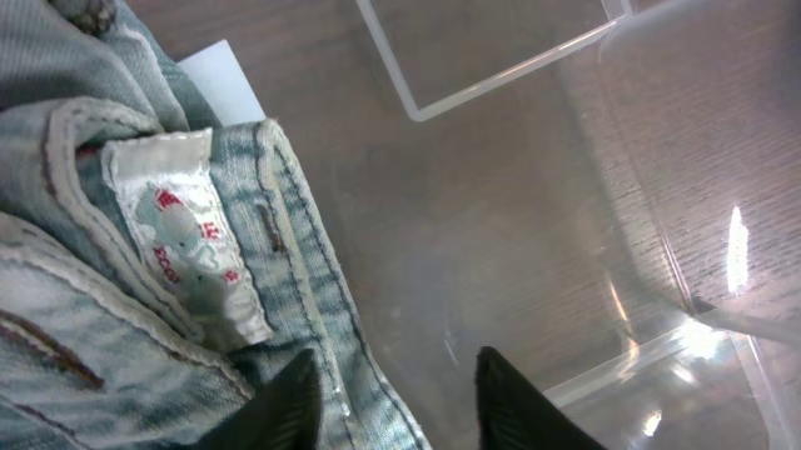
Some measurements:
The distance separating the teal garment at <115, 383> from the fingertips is 2.9 inches.
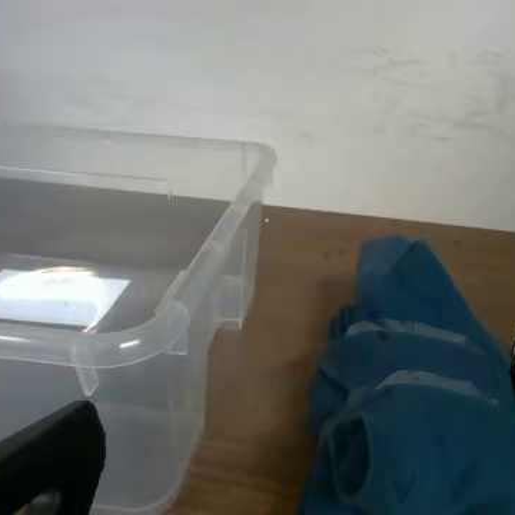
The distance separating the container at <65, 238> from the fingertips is 17.5 inches.
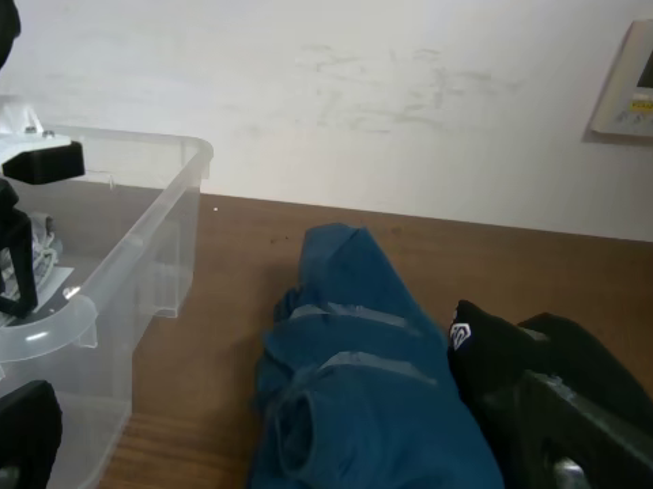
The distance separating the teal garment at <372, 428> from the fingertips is 4.9 inches.
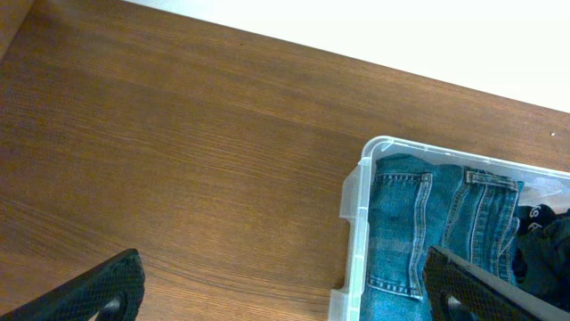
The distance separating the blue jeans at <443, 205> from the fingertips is 12.2 inches.
